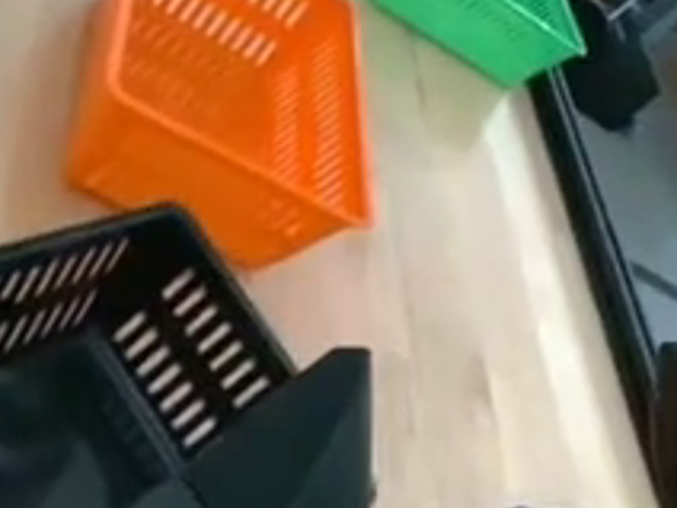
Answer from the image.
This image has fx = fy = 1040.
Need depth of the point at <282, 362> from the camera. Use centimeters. 32
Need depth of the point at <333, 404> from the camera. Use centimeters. 9
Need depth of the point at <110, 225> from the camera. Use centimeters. 30
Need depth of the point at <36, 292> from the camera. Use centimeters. 30
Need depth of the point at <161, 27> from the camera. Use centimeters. 46
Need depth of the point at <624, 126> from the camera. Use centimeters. 322
